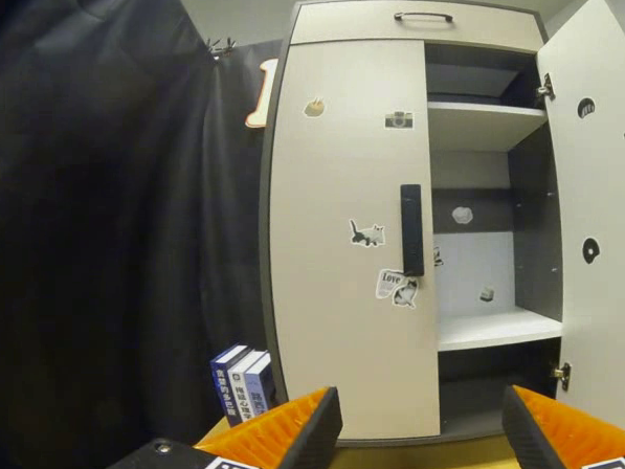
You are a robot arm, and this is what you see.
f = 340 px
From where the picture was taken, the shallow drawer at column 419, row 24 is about 50.3 cm away.
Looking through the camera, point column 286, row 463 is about 8.5 cm away.
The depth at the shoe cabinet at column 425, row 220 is 46.9 cm.
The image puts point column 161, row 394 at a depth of 73.9 cm.
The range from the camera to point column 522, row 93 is 55.3 cm.
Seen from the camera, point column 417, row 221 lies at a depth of 44.3 cm.
